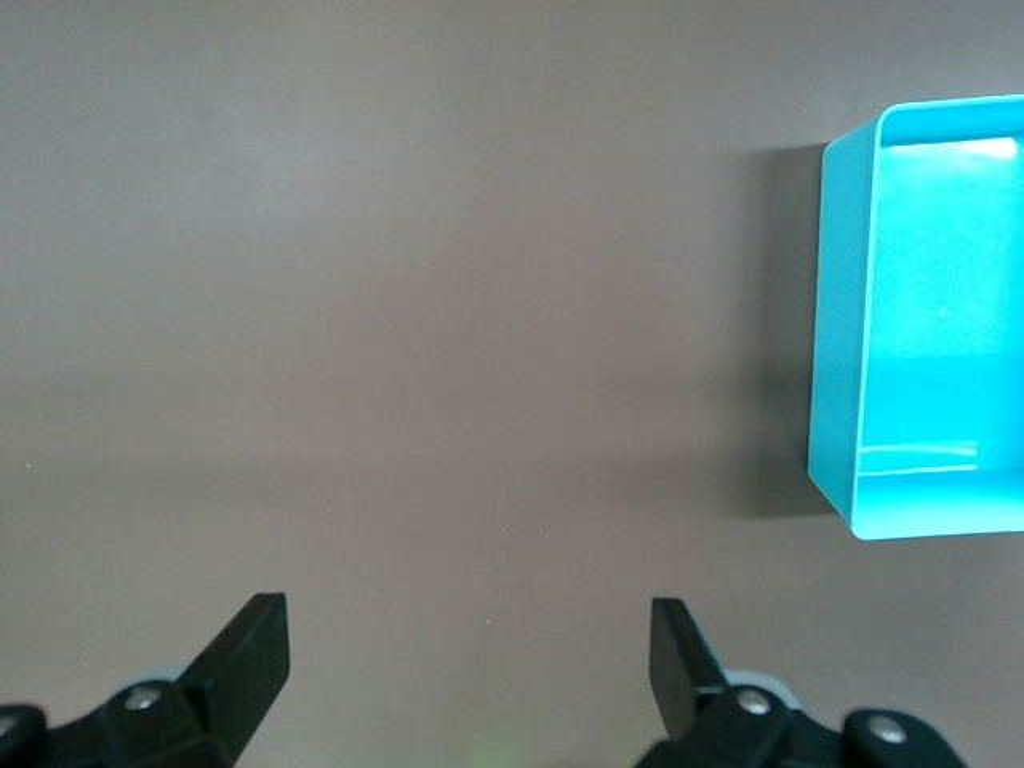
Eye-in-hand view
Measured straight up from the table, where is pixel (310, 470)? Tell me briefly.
Its height is 0.0 cm.
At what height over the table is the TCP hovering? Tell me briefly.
The drop is 40.4 cm.
